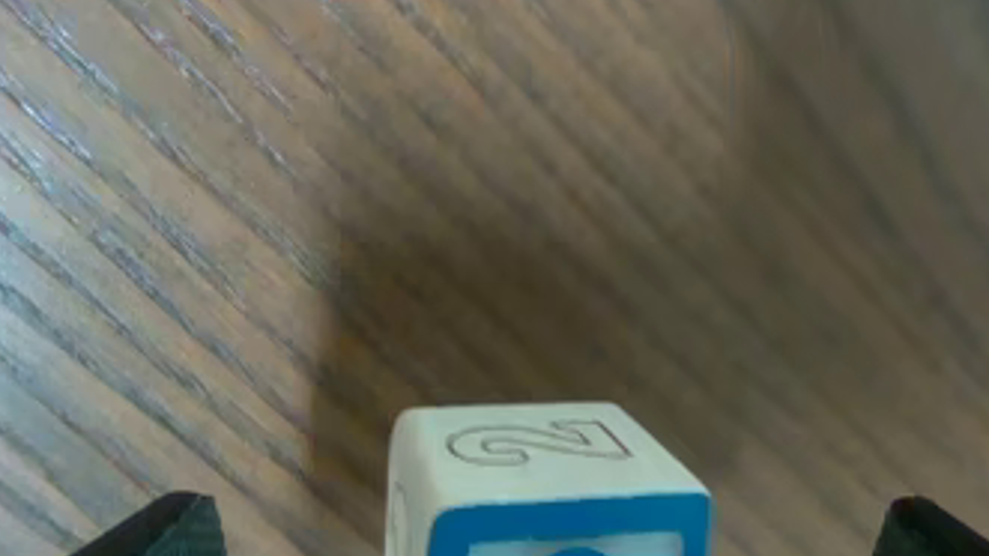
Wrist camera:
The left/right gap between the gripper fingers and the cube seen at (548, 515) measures 0.2cm right.
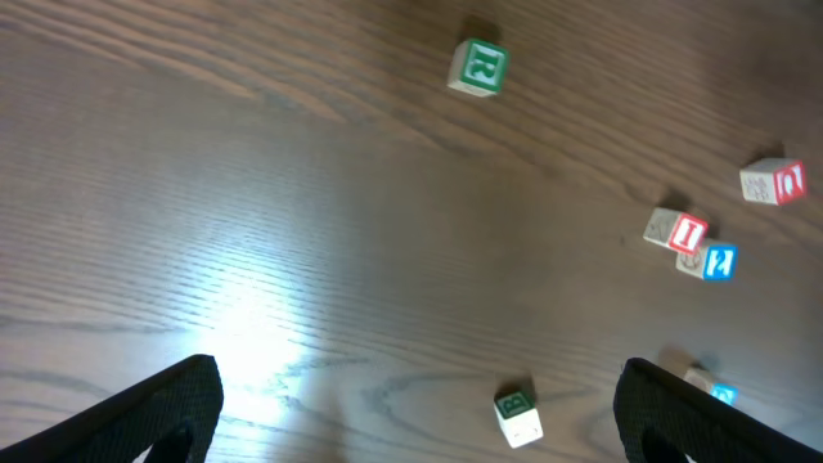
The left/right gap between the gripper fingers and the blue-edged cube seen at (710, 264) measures 25.3cm right.
